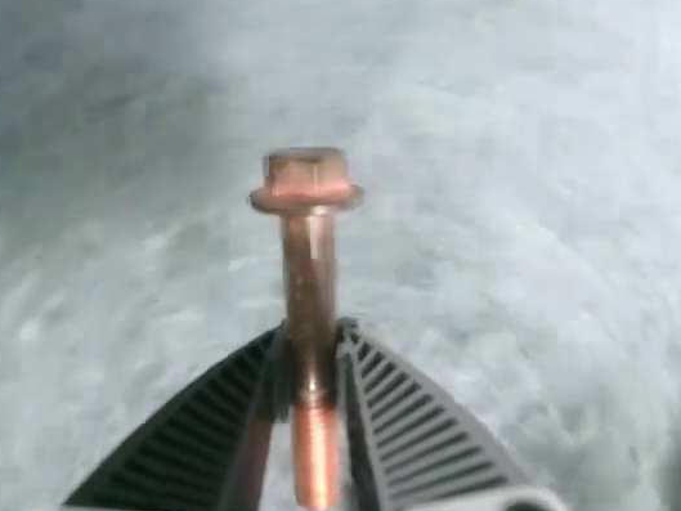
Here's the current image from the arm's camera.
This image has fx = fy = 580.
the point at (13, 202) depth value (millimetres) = 166
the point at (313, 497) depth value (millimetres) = 121
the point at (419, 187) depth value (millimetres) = 221
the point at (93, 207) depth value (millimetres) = 174
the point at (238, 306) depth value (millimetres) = 188
